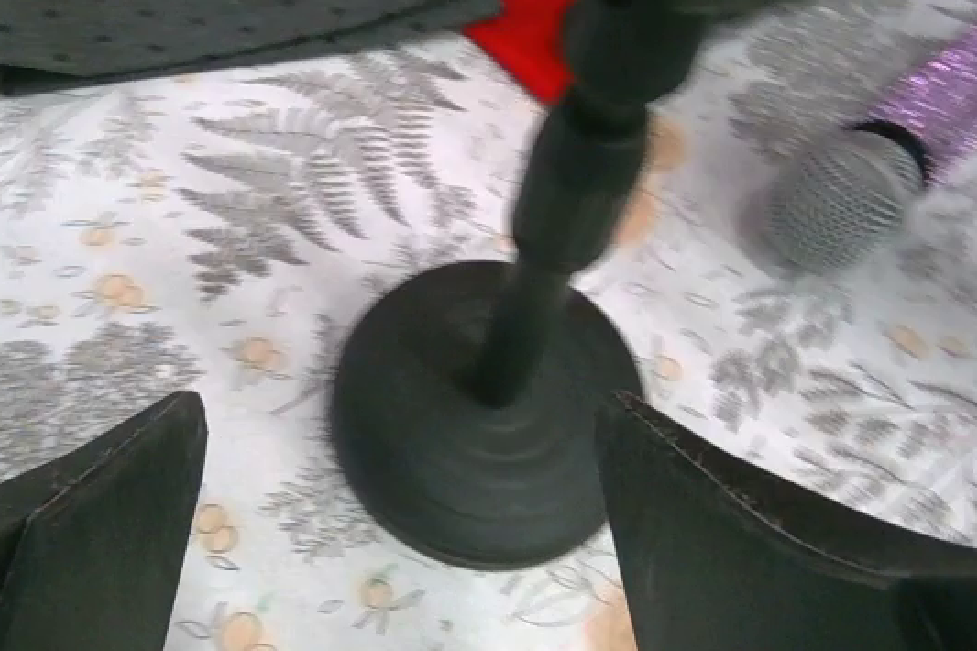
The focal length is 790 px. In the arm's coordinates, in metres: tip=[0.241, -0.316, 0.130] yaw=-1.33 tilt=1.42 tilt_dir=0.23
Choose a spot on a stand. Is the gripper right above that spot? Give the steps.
Stand: pixel (484, 364)
Going straight down, the gripper lands at: (375, 552)
Error right in the image ≈ 0.030 m
Error up in the image ≈ 0.047 m
Image right, in the arm's axes = (cos(yaw), sin(yaw)) = (cos(-1.33), sin(-1.33)) = (0.238, -0.971)
Image up, in the arm's axes = (-sin(yaw), cos(yaw)) = (0.971, 0.238)
Move = error right × image right + error up × image up = 0.030 × (0.238, -0.971) + 0.047 × (0.971, 0.238) = (0.053, -0.018) m
New position = tip + move = (0.241, -0.316) + (0.053, -0.018) = (0.294, -0.334) m
Length of the move = √(0.053² + (-0.018)²) = 0.056 m
Lined up (within 0.02 m)? 0.056 ≥ 0.02, so no
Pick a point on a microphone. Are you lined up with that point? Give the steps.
Microphone: pixel (847, 189)
Going straight down, the gripper lands at: (375, 552)
Error right in the image ≈ 0.163 m
Error up in the image ≈ 0.120 m
Image right, in the arm's axes = (cos(yaw), sin(yaw)) = (cos(-1.33), sin(-1.33)) = (0.238, -0.971)
Image up, in the arm's axes = (-sin(yaw), cos(yaw)) = (0.971, 0.238)
Move = error right × image right + error up × image up = 0.163 × (0.238, -0.971) + 0.120 × (0.971, 0.238) = (0.155, -0.130) m
New position = tip + move = (0.241, -0.316) + (0.155, -0.130) = (0.396, -0.446) m
Length of the move = √(0.155² + (-0.130)²) = 0.202 m
Lined up (within 0.02 m)? 0.202 ≥ 0.02, so no
